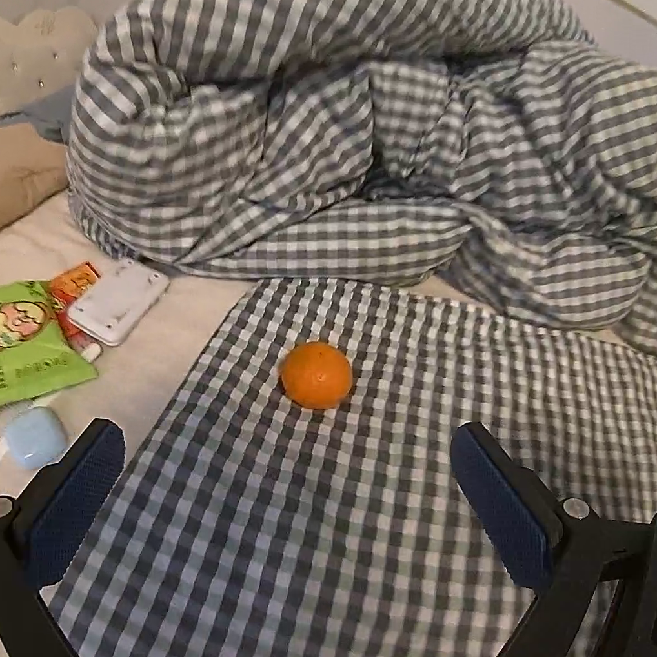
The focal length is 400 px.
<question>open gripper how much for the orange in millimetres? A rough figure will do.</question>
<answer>56 millimetres</answer>
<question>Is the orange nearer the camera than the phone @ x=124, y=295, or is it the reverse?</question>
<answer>the orange</answer>
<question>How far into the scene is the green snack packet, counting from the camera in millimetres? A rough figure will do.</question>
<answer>276 millimetres</answer>
